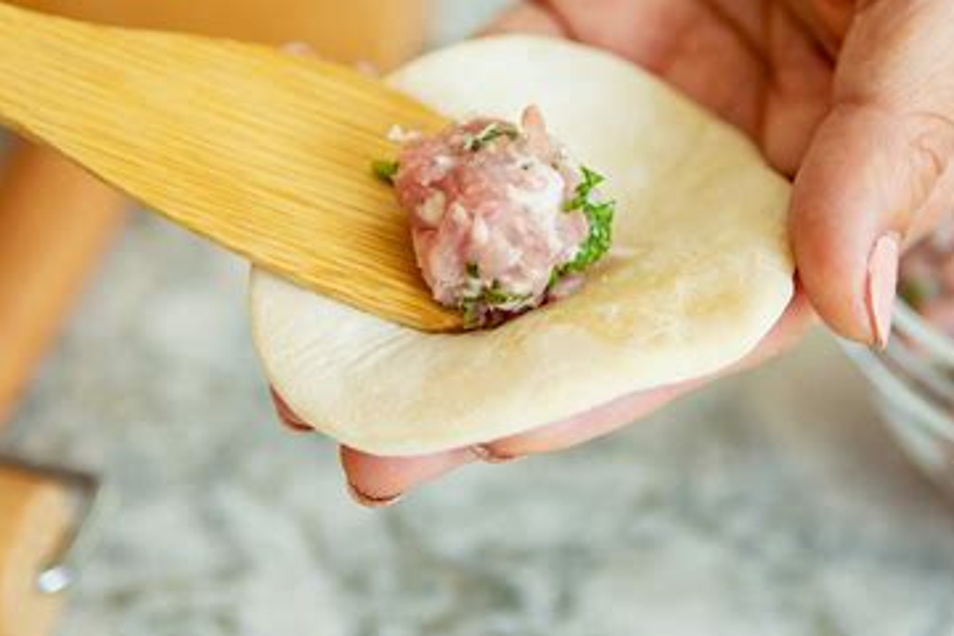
**Question:** What's the distance between the ground pork filling at pixel (x=499, y=215) and the point at (x=245, y=541)? Report lengths in cm. Number only.
**Answer:** 11

**Question:** The point at (x=245, y=541) or the ground pork filling at pixel (x=499, y=215), farther from camera?
**Answer:** point at (x=245, y=541)

**Question:** please estimate depth for the point at (x=157, y=321)
Report lengths in cm. Number only.
**Answer:** 53

**Question:** Find the depth of the point at (x=279, y=351). Report lengths in cm. Number only.
**Answer:** 40

